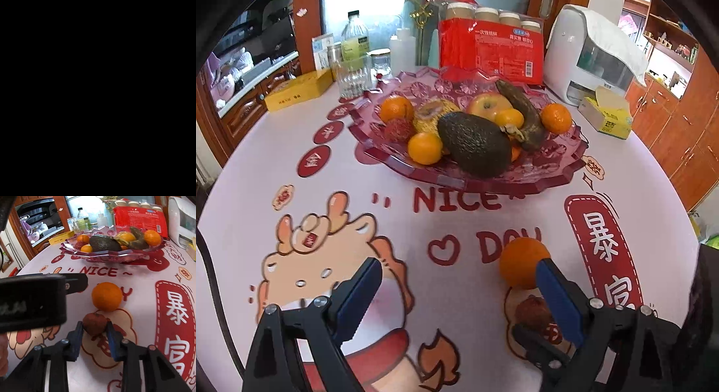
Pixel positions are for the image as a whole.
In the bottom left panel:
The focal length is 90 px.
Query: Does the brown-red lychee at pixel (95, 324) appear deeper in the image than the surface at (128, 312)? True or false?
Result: False
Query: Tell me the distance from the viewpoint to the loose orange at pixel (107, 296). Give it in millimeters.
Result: 122 mm
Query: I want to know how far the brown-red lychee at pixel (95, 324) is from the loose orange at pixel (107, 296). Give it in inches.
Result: 1.6 in
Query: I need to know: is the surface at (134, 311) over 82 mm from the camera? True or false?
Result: True
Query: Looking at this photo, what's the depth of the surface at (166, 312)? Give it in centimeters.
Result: 12.0 cm
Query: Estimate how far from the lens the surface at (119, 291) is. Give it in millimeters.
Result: 128 mm
